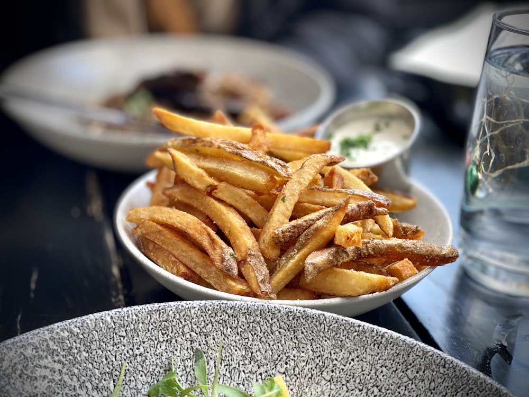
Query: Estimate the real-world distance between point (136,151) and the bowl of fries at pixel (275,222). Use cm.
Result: 18.3 cm.
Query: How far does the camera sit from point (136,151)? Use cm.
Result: 53.7 cm.
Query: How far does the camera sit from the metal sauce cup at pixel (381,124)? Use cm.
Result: 49.2 cm.
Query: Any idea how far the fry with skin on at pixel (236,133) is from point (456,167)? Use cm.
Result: 21.9 cm.
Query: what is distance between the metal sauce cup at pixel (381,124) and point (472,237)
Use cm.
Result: 8.7 cm.
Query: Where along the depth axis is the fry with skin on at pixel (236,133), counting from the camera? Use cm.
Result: 42.7 cm.
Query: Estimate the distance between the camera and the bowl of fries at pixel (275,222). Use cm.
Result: 38.1 cm.
